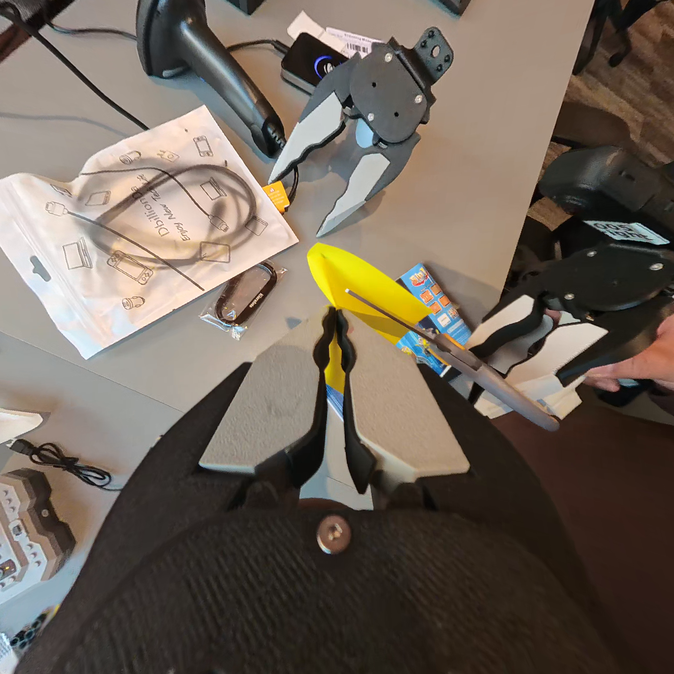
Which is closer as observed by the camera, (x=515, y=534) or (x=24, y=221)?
(x=515, y=534)

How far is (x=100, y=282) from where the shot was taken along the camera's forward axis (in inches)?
9.48

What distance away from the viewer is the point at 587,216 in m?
0.183

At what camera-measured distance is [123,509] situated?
57 millimetres

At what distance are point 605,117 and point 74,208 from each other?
898mm

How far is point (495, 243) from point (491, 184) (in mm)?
91

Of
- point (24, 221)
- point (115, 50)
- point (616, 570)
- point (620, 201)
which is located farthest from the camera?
point (115, 50)

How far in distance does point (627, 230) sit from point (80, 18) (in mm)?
542

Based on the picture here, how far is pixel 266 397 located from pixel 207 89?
397 millimetres

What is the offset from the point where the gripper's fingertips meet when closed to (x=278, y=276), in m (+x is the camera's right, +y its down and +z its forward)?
(-0.061, -0.050, 0.147)

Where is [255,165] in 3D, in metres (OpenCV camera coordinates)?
(-0.091, -0.191, 0.315)

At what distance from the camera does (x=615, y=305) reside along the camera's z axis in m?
0.177

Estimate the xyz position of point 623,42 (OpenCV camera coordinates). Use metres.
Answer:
(1.793, -1.839, 1.767)

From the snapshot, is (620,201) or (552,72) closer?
(620,201)

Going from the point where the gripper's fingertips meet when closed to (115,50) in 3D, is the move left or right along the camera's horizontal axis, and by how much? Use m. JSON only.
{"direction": "left", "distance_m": 0.236}

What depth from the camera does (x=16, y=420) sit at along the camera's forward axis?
0.272 m

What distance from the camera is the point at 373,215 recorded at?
0.342m

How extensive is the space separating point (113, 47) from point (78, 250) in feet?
0.809

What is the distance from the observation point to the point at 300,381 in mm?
89

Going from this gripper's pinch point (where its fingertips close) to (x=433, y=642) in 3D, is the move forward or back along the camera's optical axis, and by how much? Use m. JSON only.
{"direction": "back", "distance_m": 0.113}

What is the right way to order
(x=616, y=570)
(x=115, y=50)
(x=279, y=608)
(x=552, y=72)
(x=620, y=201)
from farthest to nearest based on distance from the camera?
(x=552, y=72), (x=115, y=50), (x=616, y=570), (x=620, y=201), (x=279, y=608)

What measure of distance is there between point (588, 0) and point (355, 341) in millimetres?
906

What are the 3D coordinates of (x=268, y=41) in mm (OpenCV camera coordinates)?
(-82, -355, 340)

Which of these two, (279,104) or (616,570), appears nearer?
(616,570)

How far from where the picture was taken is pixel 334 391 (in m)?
0.287

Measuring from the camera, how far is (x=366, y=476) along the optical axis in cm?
7.3

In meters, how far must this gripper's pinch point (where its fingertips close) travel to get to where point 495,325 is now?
0.160
